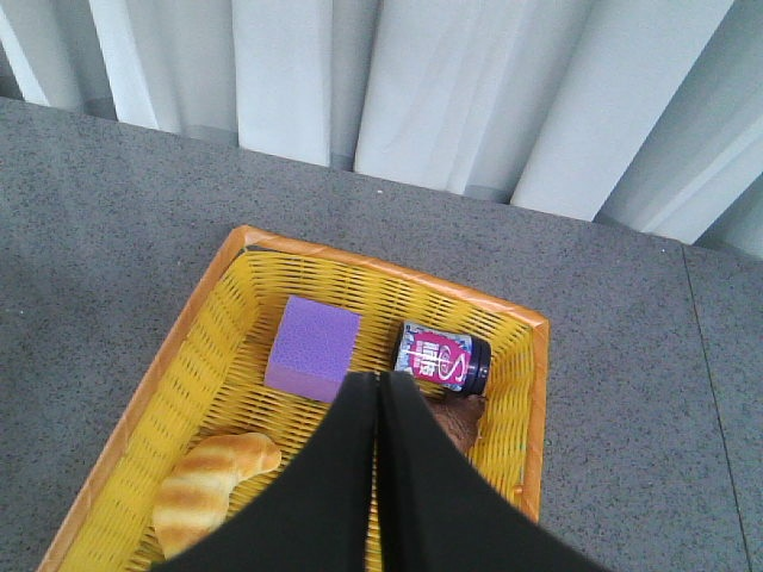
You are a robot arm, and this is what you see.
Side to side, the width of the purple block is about 0.059 metres.
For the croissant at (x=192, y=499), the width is 0.046 metres.
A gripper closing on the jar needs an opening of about 0.044 metres.
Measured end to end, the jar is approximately 0.080 metres.
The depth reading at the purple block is 0.448 metres.
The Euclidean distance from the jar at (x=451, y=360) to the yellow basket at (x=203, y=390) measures 0.200 metres.
